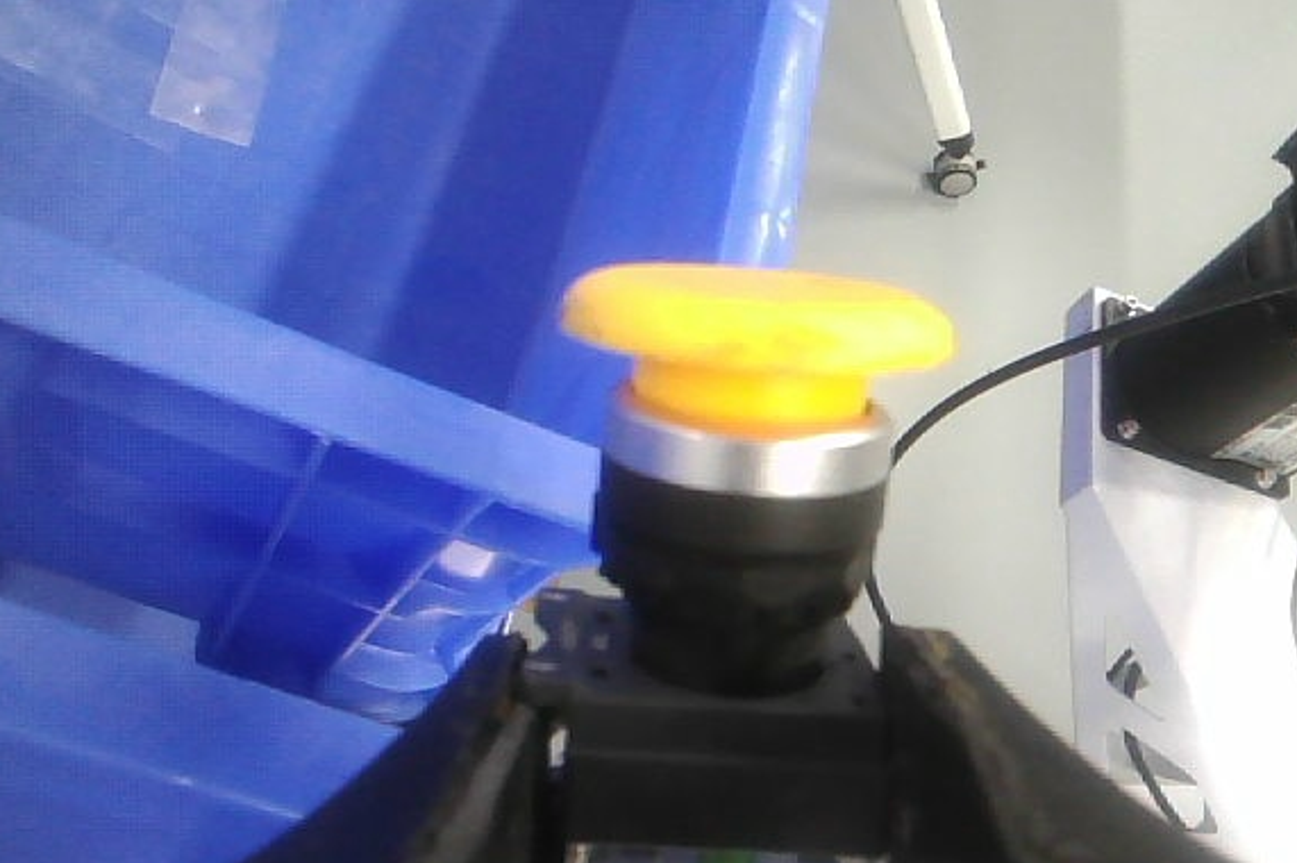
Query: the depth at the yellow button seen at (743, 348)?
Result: 9.5 centimeters
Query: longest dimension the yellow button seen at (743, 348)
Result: 3.3 centimeters
